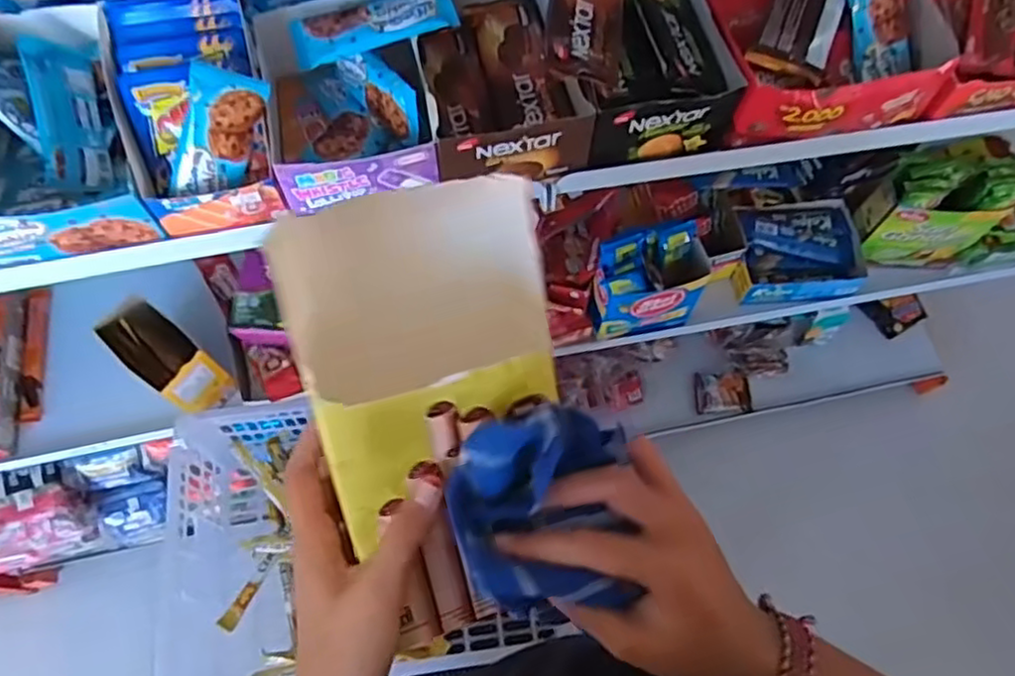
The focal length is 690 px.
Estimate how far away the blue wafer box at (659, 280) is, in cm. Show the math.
Opposite edges: (594, 278), (709, 277)
True span: about 14.8 cm
Span in pixels = sqrt((709 - 594)^2 + (278 - 277)^2) = 115 px
Distance from the camera = focal length * true span / span in pixels = 690 * 14.8 / 115 = 88.8 cm
